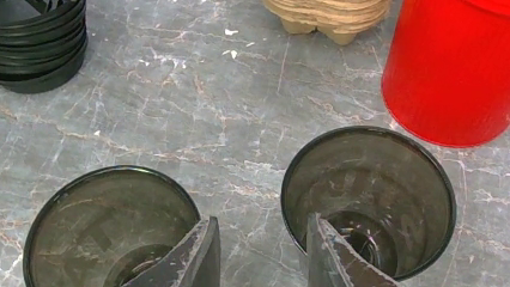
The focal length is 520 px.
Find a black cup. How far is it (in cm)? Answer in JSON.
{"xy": [120, 214], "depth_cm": 29.9}
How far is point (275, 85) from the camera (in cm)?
41.7
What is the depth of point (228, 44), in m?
0.440
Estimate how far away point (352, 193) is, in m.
0.335
